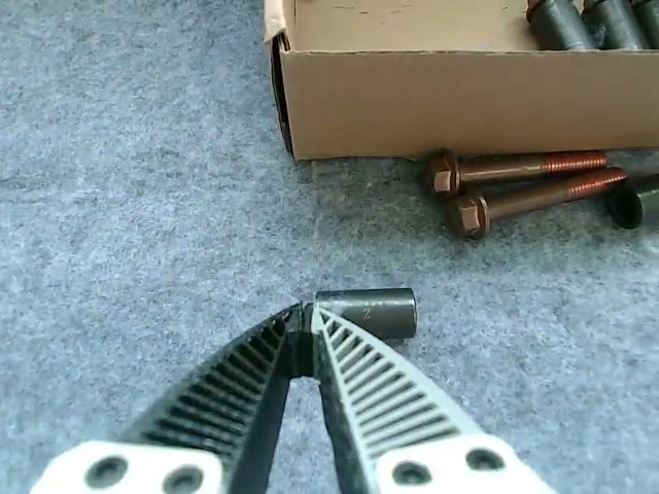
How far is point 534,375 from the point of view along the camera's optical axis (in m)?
0.162

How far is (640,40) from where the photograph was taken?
195mm

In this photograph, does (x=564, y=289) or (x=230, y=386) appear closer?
(x=230, y=386)

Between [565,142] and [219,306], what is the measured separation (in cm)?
14.8

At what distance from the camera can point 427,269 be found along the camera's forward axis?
17.7 centimetres

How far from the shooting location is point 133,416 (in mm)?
159

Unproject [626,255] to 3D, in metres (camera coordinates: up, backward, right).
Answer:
(-0.003, -0.177, 0.114)

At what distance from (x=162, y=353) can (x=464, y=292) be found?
4.43 inches

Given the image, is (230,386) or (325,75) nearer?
(230,386)

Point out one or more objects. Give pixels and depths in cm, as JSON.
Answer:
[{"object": "dark sleeve", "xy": [366, 314], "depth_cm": 15.7}]

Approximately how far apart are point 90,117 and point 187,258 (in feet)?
0.274

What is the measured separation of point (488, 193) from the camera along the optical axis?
0.187 m

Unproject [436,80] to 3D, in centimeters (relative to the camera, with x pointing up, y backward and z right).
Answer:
(5.3, -14.7, 3.4)

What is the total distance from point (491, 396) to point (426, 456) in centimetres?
9.7

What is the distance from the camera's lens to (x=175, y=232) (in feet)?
0.602

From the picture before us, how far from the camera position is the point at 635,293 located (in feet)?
0.565

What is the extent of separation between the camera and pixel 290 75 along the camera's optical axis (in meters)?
0.145

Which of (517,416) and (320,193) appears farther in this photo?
(320,193)
